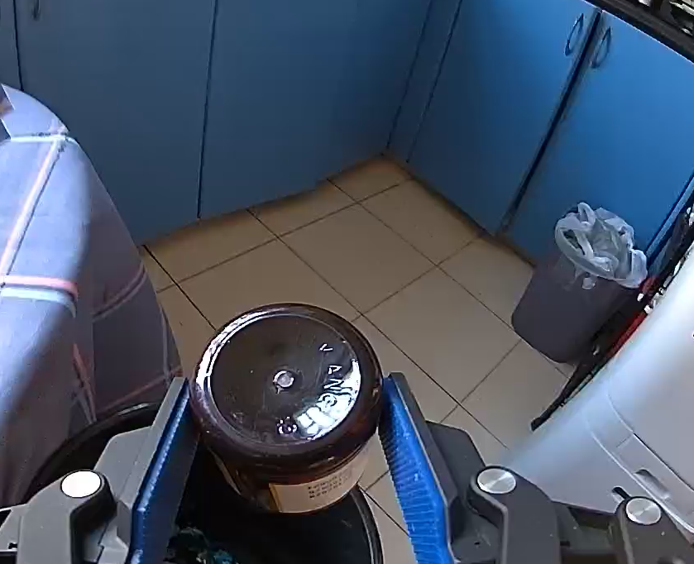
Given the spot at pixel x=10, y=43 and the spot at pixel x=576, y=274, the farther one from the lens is the spot at pixel x=576, y=274.
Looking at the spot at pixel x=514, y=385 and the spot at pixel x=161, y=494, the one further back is the spot at pixel x=514, y=385.
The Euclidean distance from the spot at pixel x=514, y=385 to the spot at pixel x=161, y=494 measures 112 centimetres.
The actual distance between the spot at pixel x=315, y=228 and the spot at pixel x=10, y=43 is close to 87 centimetres.
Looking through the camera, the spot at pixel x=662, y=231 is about 106 centimetres away.
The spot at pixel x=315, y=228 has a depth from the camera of 131 centimetres.
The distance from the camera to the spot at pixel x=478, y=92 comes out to 127 centimetres.
